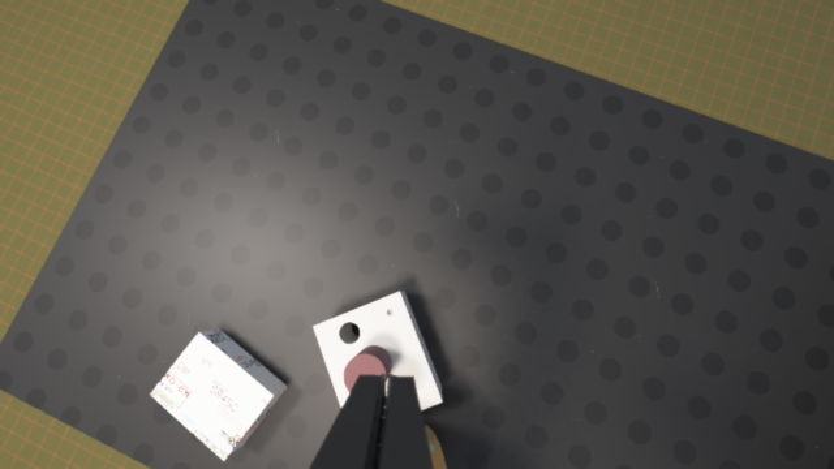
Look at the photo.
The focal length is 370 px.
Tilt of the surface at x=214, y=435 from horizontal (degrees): 0
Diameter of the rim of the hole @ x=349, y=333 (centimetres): 2.6
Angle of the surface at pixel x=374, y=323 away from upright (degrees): 90
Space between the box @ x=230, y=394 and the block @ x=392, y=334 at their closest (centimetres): 8.2
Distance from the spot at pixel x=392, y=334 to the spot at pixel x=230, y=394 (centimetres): 22.1
